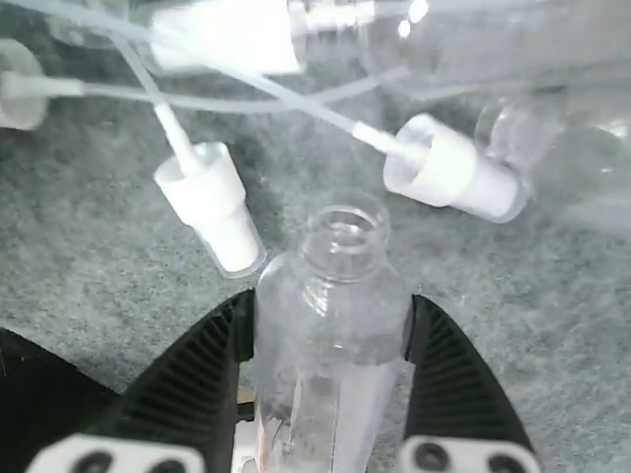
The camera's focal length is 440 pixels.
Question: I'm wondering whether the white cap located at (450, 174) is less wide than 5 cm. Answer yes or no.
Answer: Yes.

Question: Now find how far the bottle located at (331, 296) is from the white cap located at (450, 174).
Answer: 5.1 cm.

